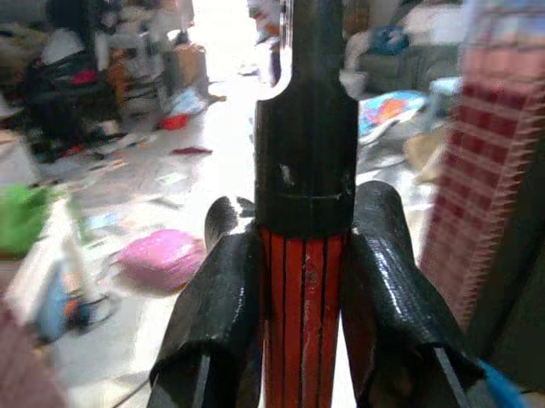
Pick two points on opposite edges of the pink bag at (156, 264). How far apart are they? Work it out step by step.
Physical size: about 22.0 cm
Opposite edges: (145, 284), (176, 230)
Apparent size = sqrt((176 - 145)^2 + (284 - 230)^2) = 62 px
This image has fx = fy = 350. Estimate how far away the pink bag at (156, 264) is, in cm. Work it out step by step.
Depth = focal length * physical size / apparent size = 350 * 22.0 / 62 = 124.2 cm
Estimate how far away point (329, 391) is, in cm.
9.8
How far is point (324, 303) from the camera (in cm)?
8.3
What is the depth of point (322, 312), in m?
0.084
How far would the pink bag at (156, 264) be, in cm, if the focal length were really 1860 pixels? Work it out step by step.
Depth = focal length * physical size / apparent size = 1860 * 22.0 / 62 = 660.0 cm
